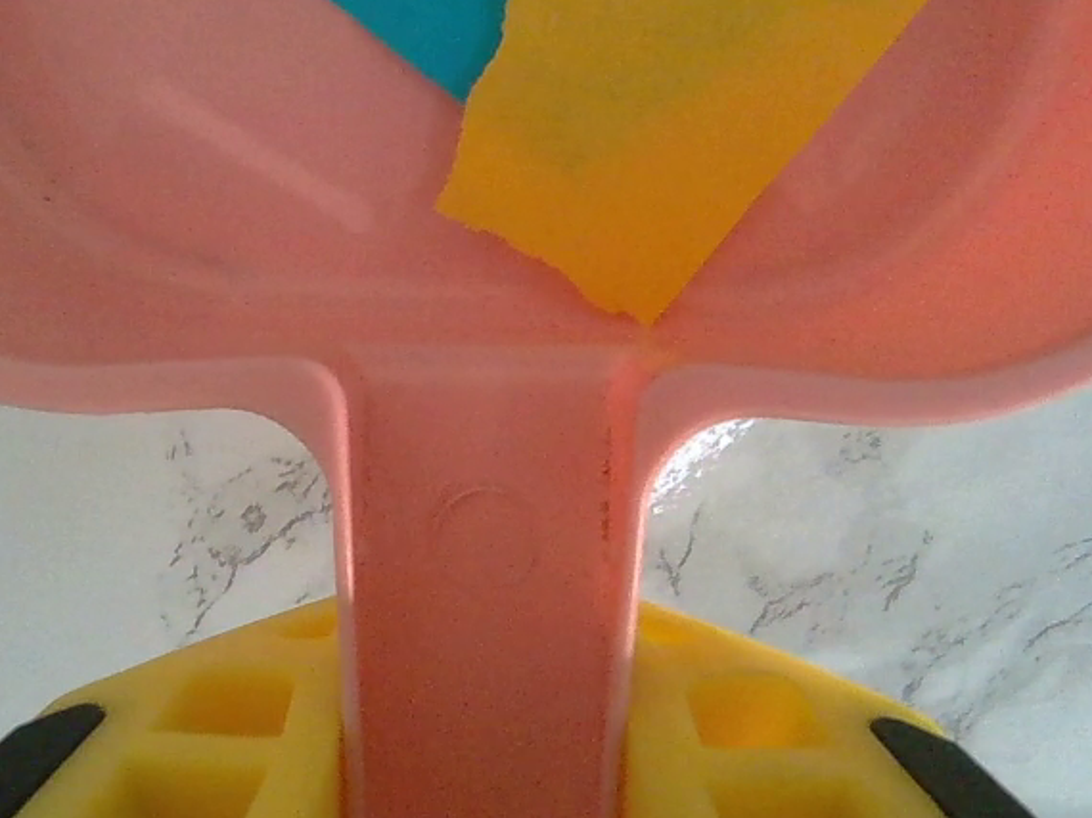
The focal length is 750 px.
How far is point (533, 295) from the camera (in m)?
0.088
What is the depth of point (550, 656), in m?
0.070
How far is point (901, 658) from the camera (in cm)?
14.0
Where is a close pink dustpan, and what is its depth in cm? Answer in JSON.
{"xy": [158, 179], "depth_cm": 8.8}
